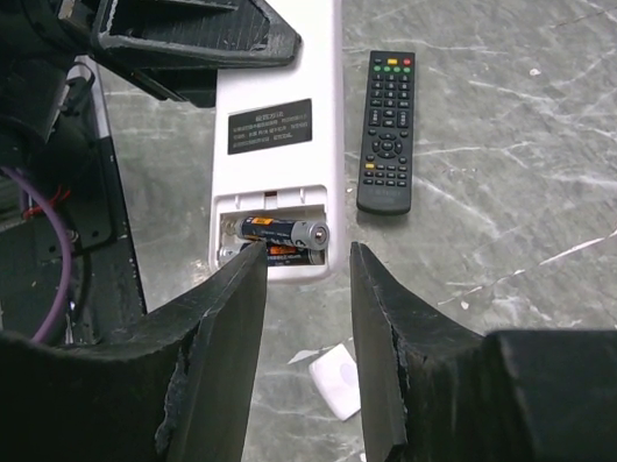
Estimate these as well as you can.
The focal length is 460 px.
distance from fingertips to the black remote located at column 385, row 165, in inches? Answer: 10.8 in
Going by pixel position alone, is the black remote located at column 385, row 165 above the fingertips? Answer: yes
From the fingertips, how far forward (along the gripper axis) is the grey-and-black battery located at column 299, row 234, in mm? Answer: 12 mm
